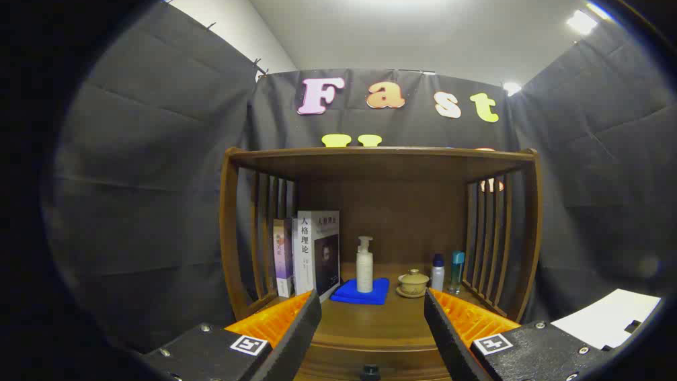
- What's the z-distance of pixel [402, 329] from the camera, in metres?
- Estimated at 0.337 m.
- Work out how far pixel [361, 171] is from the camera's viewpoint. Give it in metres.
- 0.485 m or so.
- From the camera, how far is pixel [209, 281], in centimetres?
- The camera is 79.0 cm from pixel [209, 281].
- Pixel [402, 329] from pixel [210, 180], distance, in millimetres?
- They're about 1005 mm apart.
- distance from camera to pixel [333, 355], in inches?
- Around 10.8 in.
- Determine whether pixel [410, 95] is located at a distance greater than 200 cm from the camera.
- No.
